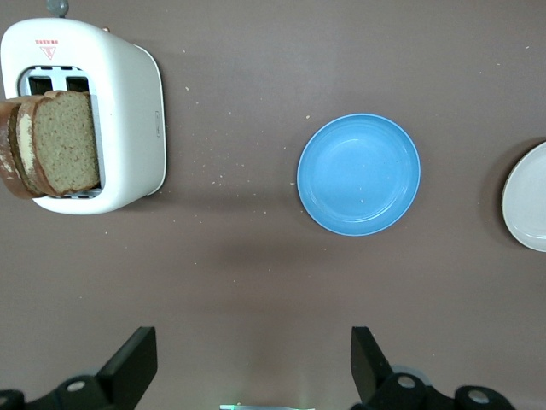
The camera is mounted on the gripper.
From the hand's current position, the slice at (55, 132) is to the left.
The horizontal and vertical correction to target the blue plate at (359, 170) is 15 centimeters right and 9 centimeters up.
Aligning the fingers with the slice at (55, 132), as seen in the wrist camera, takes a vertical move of 12 centimeters up.
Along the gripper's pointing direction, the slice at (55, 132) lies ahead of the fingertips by 18 centimeters.
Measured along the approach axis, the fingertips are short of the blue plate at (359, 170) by 39 centimeters.
